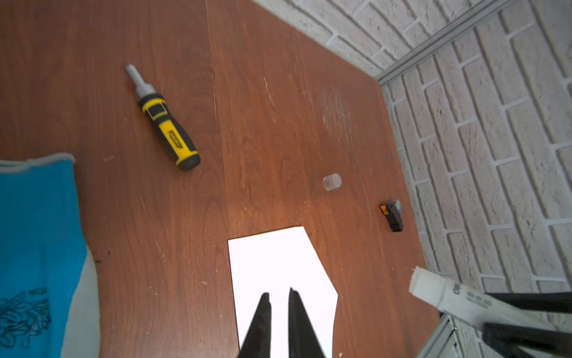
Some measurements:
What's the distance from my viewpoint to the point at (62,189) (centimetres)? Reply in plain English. From the lens, the point at (62,189) is about 16.3 cm away.
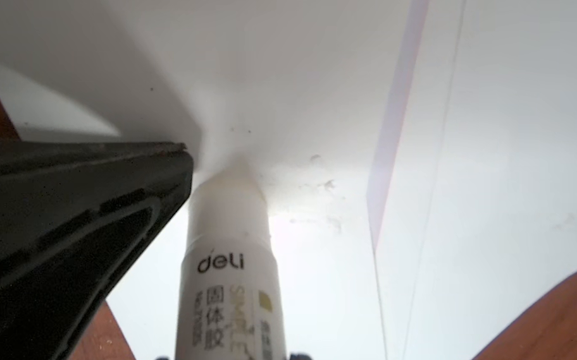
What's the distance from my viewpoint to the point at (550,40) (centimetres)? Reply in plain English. From the lens, the point at (550,40) is about 10.4 cm away.
